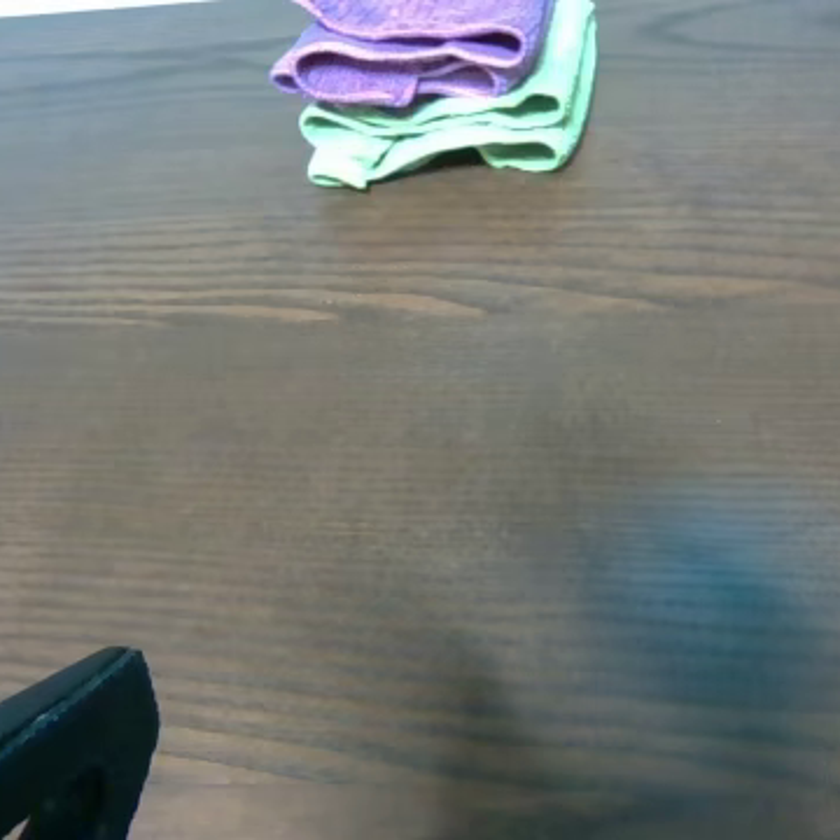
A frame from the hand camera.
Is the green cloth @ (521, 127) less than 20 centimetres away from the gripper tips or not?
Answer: nope
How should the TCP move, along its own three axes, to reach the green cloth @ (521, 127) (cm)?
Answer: right 1.4; up 3.9; forward 31.5
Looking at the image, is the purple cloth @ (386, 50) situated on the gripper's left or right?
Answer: left
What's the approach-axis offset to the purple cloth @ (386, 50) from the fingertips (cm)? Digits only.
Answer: 31.5
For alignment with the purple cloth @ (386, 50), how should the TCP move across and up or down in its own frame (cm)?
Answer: left 4.9; up 7.3
